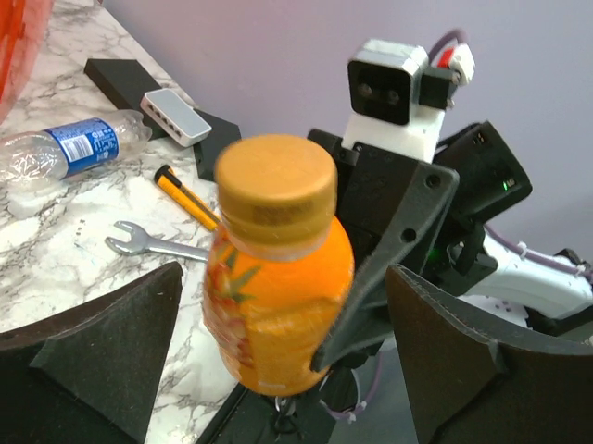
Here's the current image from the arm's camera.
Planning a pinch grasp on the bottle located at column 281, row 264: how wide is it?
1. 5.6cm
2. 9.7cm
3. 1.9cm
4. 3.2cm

1

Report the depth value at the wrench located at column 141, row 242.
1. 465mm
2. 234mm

1

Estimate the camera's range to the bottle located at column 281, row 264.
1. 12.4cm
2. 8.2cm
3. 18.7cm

1

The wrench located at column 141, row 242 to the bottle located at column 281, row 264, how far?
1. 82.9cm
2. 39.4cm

2

